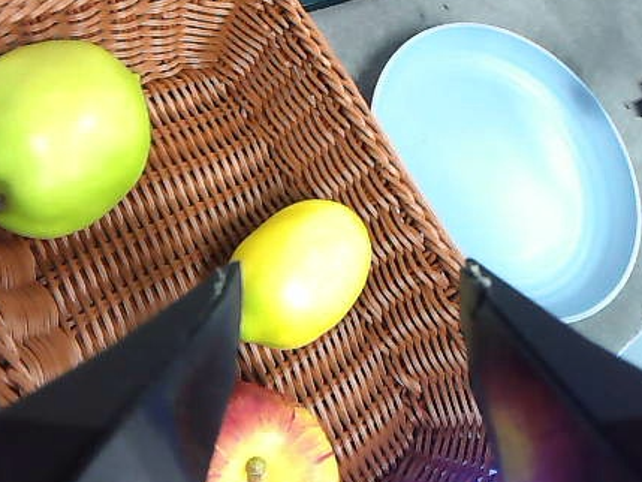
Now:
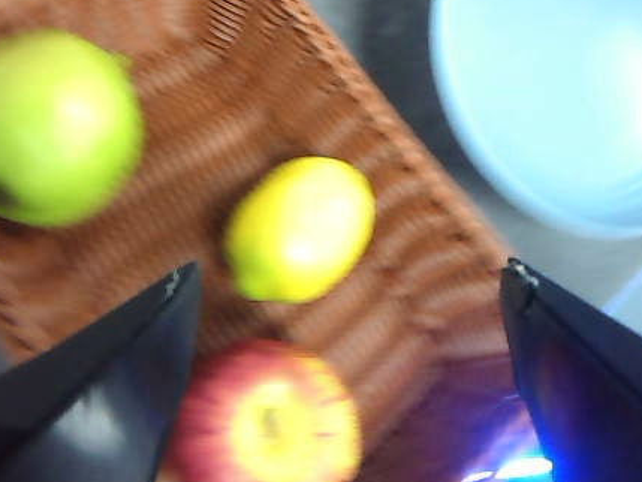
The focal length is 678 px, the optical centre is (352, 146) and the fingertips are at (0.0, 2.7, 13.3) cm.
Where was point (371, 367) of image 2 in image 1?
[352, 426]
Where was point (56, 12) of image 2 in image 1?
[79, 23]
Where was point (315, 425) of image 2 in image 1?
out of view
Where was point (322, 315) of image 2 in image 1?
[309, 364]
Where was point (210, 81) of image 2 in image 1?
[218, 111]
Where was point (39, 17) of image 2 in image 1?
[61, 25]
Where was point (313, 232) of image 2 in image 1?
[315, 276]
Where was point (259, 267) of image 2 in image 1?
[255, 306]
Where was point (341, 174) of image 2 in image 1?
[346, 219]
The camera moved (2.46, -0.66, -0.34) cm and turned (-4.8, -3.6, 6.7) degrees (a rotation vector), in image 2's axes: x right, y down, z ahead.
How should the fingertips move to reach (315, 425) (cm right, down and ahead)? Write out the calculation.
Match in image 1: out of view, so can't triangulate
Depth by eye ~ 25.7 cm
Right of the camera = (x - centre x) * depth / focal length = (315 - 352) * 25.7 / 678 = -1.4 cm
Down from the camera = (y - centre y) * depth / focal length = (425 - 146) * 25.7 / 678 = 10.6 cm
Offset = (right, down, depth) - fingertips = (-1.4, 10.6, 25.7) - (0.0, 2.7, 13.3) = (-1.4, 7.9, 12.4) cm
If I closed now, would that point be between the fingertips? no
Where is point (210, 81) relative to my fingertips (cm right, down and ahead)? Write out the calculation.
Match in image 1: (218, 111)
Lens distortion: small
Corrected for the turn = (218, 111) rotated by (4.8, 3.6, -6.7) degrees = (254, 68)
Parallax in x = 254 - 210 = 44 px
Pixels from centre = 254 - 352 = -98 px
Depth = (focal length * move right - pixels from centre * move ahead) / parallax = (678 * 2.46 - (-98) * (-0.34)) / 44 = (1667.88 - 33.32) / 44 = 1634.56 / 44 = 37.1 cm
Right of the camera = (x - centre x) * depth / focal length = (210 - 352) * 37.1 / 678 = -7.8 cm
Down from the camera = (y - centre y) * depth / focal length = (81 - 146) * 37.1 / 678 = -3.6 cm
Offset = (right, down, depth) - fingertips = (-7.8, -3.6, 37.1) - (0.0, 2.7, 13.3) = (-7.8, -6.3, 23.8) cm
If I closed now, would that point be between the fingertips? no
